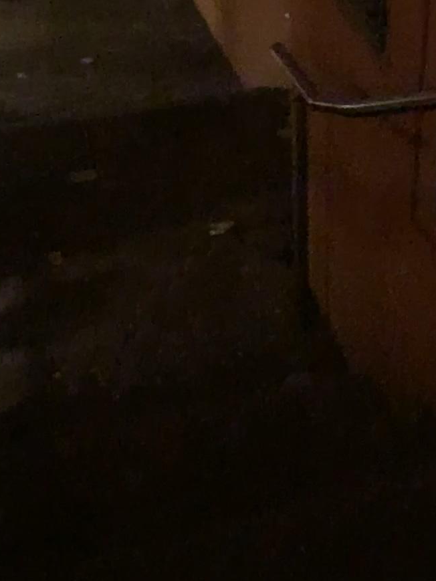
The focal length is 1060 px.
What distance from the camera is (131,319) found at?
3428 mm

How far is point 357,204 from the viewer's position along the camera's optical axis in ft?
8.49

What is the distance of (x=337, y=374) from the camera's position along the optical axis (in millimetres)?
2966

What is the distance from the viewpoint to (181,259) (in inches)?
146

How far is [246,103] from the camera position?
4847mm

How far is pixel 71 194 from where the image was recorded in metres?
4.14

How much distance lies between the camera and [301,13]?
276 cm

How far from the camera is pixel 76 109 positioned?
15.7 feet

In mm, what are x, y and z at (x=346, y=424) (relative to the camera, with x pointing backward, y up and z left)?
(-2528, -319, -307)

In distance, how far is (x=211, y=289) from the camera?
355cm
